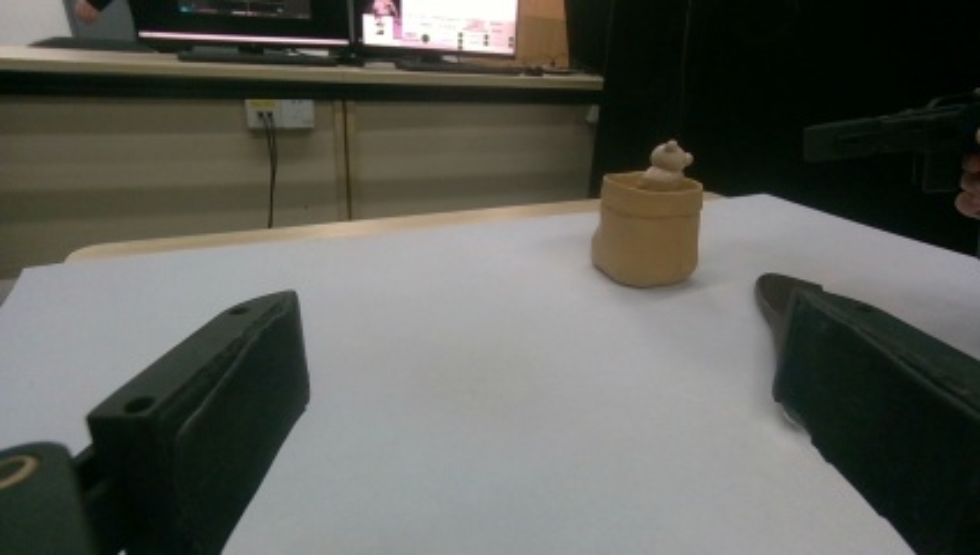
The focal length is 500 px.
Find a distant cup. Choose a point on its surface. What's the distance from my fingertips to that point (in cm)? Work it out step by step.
Where the fingertips would meet: at (533, 311), depth ≈ 11.4 cm
Distant cup: at (646, 232), depth ≈ 37.0 cm
Ahead = object depth - fingertip depth = 37.0 - 11.4 = 25.6 cm
Right of the fingertips ≈ 10.5 cm
Down from the fingertips ≈ -4.1 cm
Straight-line distance = √(ahead² + right² + down²) = √(25.6² + 10.5² + (-4.1)²) = 28.0 cm
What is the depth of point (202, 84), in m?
1.217
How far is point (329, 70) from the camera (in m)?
1.328
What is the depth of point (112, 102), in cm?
116.6
